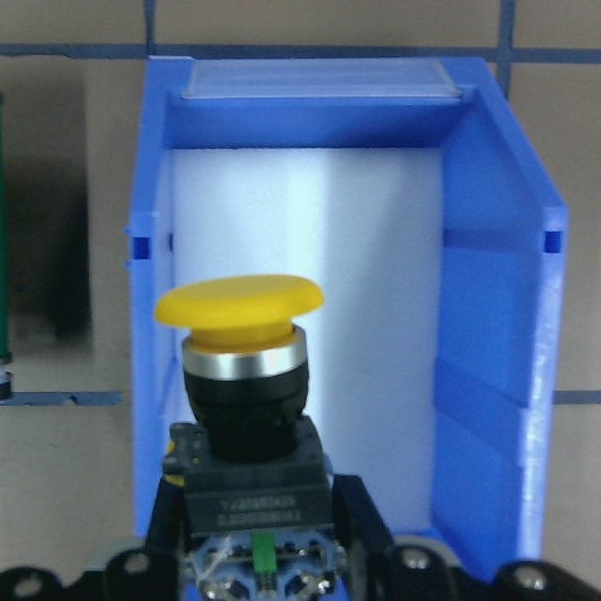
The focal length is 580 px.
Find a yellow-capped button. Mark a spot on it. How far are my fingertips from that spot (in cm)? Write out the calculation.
Where the fingertips would meet: pixel (259, 510), depth ≈ 16.0 cm
Yellow-capped button: pixel (241, 313), depth ≈ 13.5 cm
Forward = object depth − fingertip depth = 13.5 − 16.0 = -2.5 cm
Right of the fingertips ≈ -0.6 cm
Down from the fingertips ≈ -5.5 cm
Total distance = √(forward² + right² + down²) = √((-2.5)² + (-0.6)² + (-5.5)²) = 6.1 cm
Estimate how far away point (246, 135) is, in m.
0.35
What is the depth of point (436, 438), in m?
0.39
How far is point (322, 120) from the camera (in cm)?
34.0
